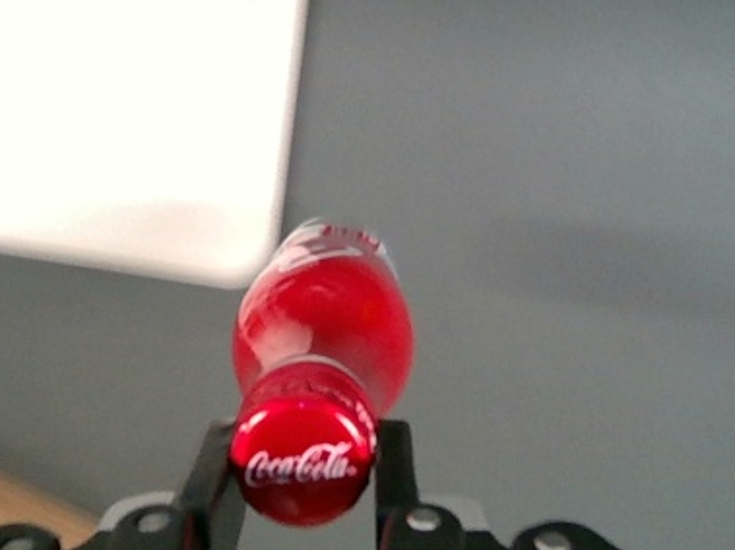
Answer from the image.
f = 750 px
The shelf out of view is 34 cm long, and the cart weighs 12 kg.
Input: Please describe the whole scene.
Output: A red Coca-Cola bottle is seen from its cap end, between two black gripper fingers at the bottom of the view. Behind it is a plain grey surface, with a bright white object with a rounded corner at the upper left. A small patch of tan or orange shows in the lower left corner.
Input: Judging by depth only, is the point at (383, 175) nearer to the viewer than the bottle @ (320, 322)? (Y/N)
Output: N
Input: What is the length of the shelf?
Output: 34 cm
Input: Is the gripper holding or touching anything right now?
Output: Yes, its black fingers are around the red cap end of a bottle.
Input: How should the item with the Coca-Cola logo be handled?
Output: Grip it firmly but gently and move it smoothly, so it doesn't slip or get squeezed out of shape.
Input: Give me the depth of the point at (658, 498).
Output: approx. 0.572 m
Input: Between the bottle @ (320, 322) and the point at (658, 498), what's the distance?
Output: approx. 0.475 m
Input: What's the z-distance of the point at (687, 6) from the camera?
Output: approx. 0.463 m
